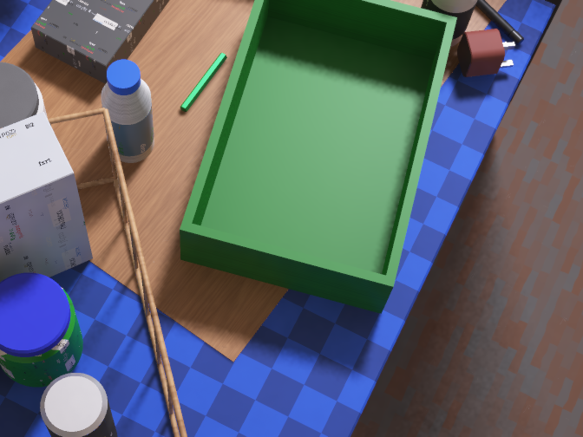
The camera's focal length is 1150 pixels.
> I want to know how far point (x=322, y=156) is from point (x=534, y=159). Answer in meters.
1.025
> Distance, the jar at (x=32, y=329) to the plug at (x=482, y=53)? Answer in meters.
0.534
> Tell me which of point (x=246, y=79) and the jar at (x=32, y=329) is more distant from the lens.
point (x=246, y=79)
